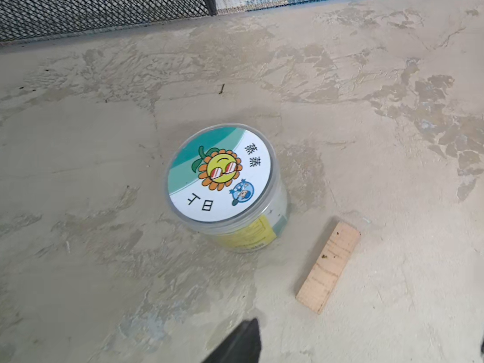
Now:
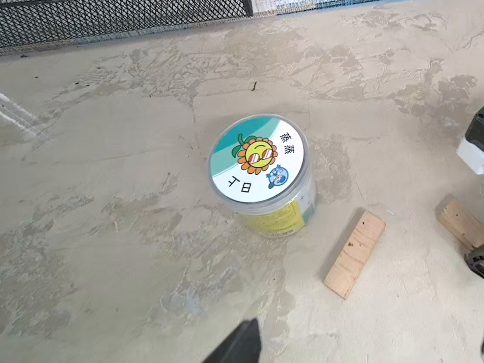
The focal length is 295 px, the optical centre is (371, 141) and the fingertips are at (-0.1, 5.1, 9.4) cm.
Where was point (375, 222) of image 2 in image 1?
[350, 232]
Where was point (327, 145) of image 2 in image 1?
[300, 151]
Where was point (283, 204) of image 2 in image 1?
[249, 220]
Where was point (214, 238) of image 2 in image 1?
[179, 254]
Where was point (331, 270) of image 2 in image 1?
[304, 284]
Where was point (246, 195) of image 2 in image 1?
[207, 214]
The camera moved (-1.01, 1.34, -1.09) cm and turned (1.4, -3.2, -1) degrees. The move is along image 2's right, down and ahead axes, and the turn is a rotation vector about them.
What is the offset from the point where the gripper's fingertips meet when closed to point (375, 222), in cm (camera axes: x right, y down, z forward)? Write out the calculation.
Same point in image 1: (350, 232)
Lens distortion: small
Corrected for the turn = (350, 232) rotated by (-1.4, 3.2, 1) degrees = (365, 239)
Shift in y = 239 - 222 = 17 px
Pixels from centre = 239 - 141 = 98 px
Depth = (focal length · move down - pixels from centre · move ahead) / shift = (295 · 1.34 - 98 · (-1.09)) / 17 = (395.3 - (-106.82)) / 17 = 502.12 / 17 = 29.5 cm
Right of the camera ≈ 0.3 cm
Down from the camera ≈ 7.6 cm
Offset = (right, down, depth) - fingertips = (0.3, 7.6, 29.5) - (-0.1, 5.1, 9.4) = (0.4, 2.5, 20.1) cm
Would closing now pinch that exact spot? no
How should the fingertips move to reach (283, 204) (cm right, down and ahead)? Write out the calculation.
Same point in image 1: (249, 220)
Lens distortion: small
Corrected for the turn = (249, 220) rotated by (-1.4, 3.2, 1) degrees = (266, 224)
Shift in y = 224 - 204 = 20 px
Pixels from centre = 224 - 141 = 83 px
Depth = (focal length · move down - pixels from centre · move ahead) / shift = (295 · 1.34 - 83 · (-1.09)) / 20 = (395.3 - (-90.47)) / 20 = 485.77 / 20 = 24.3 cm
Right of the camera ≈ -7.2 cm
Down from the camera ≈ 4.9 cm
Offset = (right, down, depth) - fingertips = (-7.2, 4.9, 24.3) - (-0.1, 5.1, 9.4) = (-7.1, -0.2, 14.9) cm
Would closing now pinch that exact spot? no
